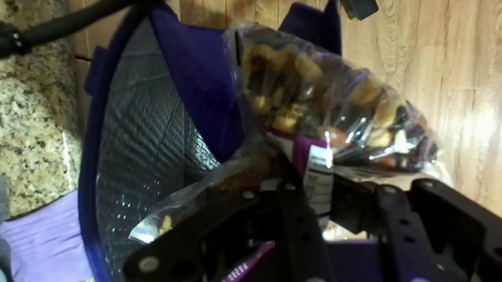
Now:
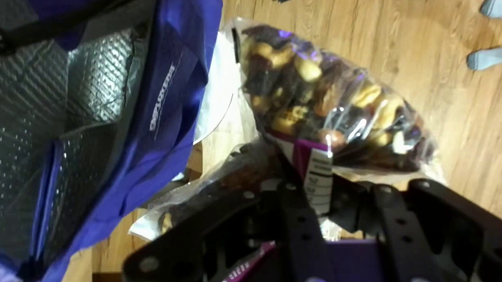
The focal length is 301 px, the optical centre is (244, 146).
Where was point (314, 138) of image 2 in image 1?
moved
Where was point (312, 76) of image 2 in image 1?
moved
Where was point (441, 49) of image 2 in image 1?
out of view
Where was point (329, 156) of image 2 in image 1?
moved
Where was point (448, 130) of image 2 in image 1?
out of view
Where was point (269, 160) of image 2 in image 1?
moved
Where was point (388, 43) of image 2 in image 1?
[494, 40]
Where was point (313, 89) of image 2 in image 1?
moved
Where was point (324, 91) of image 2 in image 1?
moved
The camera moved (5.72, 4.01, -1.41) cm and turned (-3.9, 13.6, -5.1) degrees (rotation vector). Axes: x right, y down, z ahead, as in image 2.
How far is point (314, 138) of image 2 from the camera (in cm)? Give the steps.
Match in image 1: it moved, so can't triangulate
Depth by eye ~ 13.0 cm
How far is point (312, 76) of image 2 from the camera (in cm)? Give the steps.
Match in image 1: it moved, so can't triangulate
Depth by eye ~ 13.3 cm
